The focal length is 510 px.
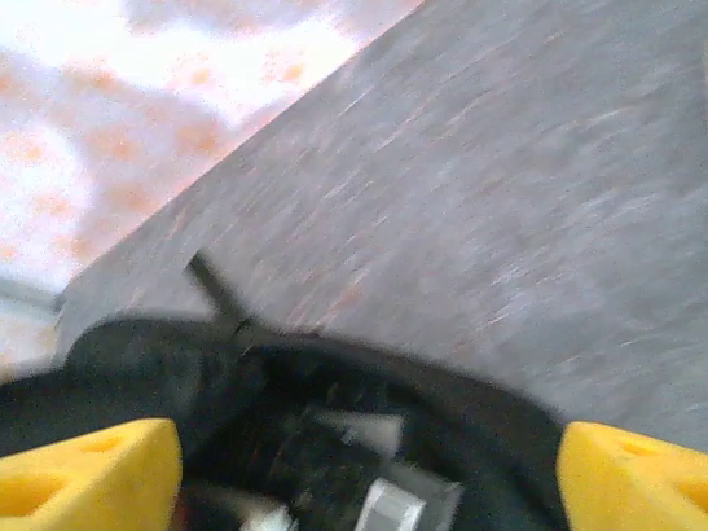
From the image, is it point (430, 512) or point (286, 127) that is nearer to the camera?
point (430, 512)

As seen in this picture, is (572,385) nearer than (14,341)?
Yes

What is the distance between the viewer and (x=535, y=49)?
1.187 ft

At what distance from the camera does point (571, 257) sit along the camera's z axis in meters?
0.29

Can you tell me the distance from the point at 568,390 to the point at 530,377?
2.3cm

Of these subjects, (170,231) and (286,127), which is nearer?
(286,127)

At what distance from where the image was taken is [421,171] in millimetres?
392

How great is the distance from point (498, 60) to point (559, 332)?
0.22 m

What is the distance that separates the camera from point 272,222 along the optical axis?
0.49 metres

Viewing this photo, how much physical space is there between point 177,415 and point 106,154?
408 millimetres

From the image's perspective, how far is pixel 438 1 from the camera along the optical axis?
449 mm

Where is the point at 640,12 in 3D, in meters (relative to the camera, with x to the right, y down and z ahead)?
(0.187, -0.165, 0.318)

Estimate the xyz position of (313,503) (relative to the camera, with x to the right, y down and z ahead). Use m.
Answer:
(-0.022, 0.129, 0.276)

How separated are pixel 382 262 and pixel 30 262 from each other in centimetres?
59.9

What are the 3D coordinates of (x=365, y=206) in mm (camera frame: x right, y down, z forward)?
(10, -49, 418)

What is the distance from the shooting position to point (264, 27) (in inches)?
18.62

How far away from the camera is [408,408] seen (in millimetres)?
304

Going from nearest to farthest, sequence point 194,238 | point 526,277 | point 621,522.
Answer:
point 621,522, point 526,277, point 194,238

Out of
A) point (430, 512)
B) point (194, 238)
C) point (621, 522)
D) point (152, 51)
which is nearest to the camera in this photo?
point (621, 522)

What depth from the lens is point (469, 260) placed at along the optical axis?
0.34 m

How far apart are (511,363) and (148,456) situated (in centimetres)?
25.1

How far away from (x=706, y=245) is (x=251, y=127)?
18.06 inches

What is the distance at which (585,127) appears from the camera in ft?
1.04
